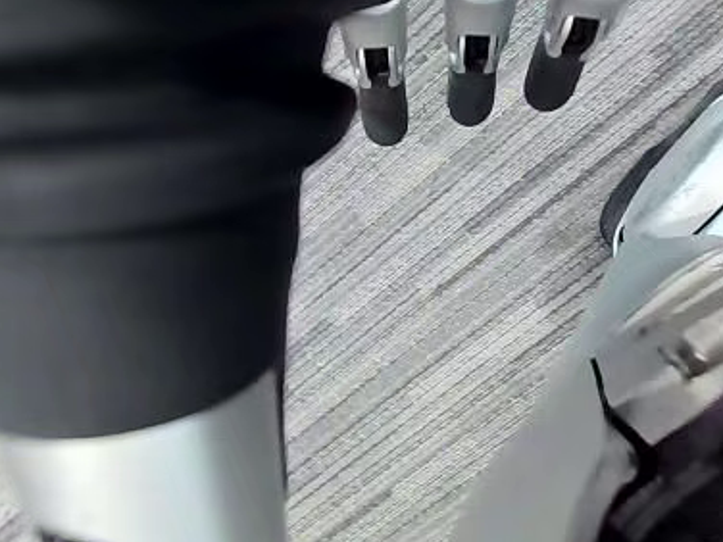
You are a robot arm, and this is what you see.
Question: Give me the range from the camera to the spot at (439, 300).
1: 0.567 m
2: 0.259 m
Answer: 1

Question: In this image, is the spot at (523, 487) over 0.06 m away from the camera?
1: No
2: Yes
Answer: 2

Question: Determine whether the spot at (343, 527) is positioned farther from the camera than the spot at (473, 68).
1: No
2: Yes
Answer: 2

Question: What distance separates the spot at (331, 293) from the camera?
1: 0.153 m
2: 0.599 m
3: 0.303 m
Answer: 2

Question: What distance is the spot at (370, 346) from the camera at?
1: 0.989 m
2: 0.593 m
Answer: 2

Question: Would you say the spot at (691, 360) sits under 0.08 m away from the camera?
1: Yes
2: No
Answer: 2

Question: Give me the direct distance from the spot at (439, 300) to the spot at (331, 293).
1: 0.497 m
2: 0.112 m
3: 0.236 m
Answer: 2

